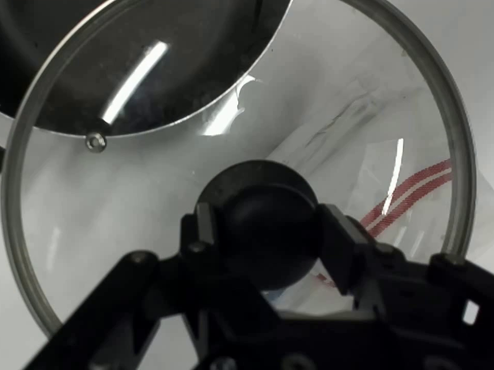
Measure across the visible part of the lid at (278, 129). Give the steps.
Actual size ≈ 24.9 cm
Edge pixels: (2, 182), (458, 95)
Size in pixels = sqrt((458 - 2)^2 + (182 - 95)^2) = 464 px
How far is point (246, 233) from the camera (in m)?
0.16
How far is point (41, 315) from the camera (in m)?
0.21
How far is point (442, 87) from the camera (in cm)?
20.3
